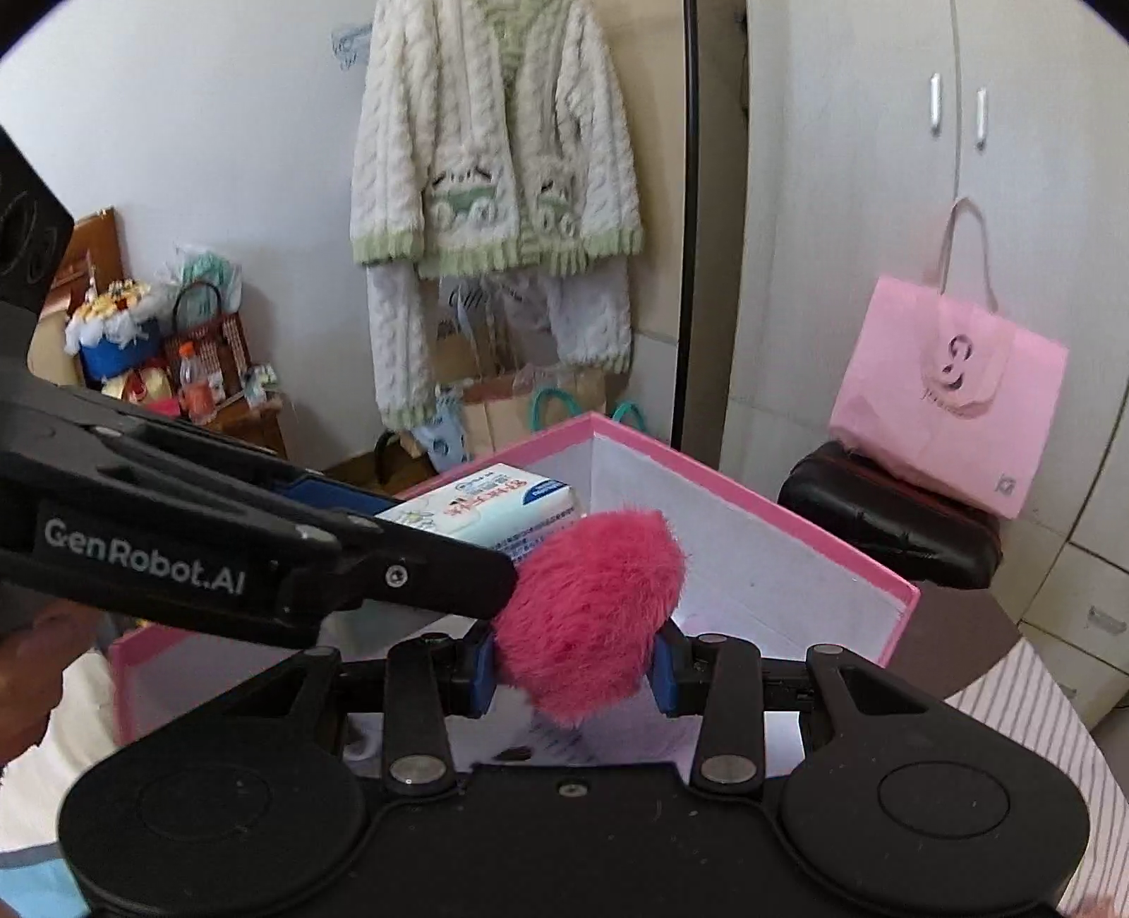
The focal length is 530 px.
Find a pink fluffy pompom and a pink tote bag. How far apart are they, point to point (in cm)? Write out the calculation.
Pink fluffy pompom: pixel (574, 635), depth: about 11.0 cm
Pink tote bag: pixel (950, 393), depth: about 56.3 cm
Offset in the image plane: about 53.8 cm
Depth offset = 56.3 - 11.0 = 45.3 cm
Distance = sqrt(offset in the image plane^2 + depth offset^2) = sqrt(53.8^2 + 45.3^2) = 70.3 cm
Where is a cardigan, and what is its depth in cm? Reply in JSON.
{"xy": [495, 157], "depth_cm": 75.2}
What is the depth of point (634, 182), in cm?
88.4
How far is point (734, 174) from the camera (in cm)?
92.3
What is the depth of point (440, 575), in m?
0.110
